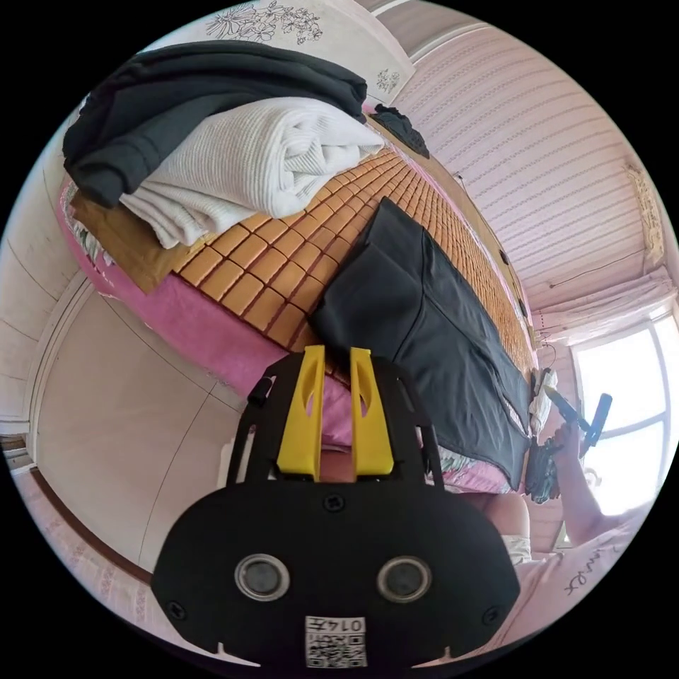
1. how far away is the point at column 233, row 374 from the camera in this shot
In m, please. Number only.
0.175
2. how far away is the point at column 183, row 424 from the camera in this shot
In m, please. Number only.
0.489
3. how far away is the point at column 194, row 317 from the camera in this shot
In m, please. Number only.
0.151
4. how far away is the point at column 448, row 201 from the camera in this shot
In m, please. Number only.
0.700
5. how far away is the point at column 428, row 365 from the camera in this shot
In m, please. Number only.
0.269
6. how far away is the point at column 237, row 347 from the camera in this shot
In m, please. Number only.
0.167
7. How far away from the viewer does the point at column 334, row 332 sit? In m, please. Number only.
0.194
8. Report the point-to-point distance between the point at column 233, row 374 and the point at column 428, row 365. In m, please. Number only.
0.249
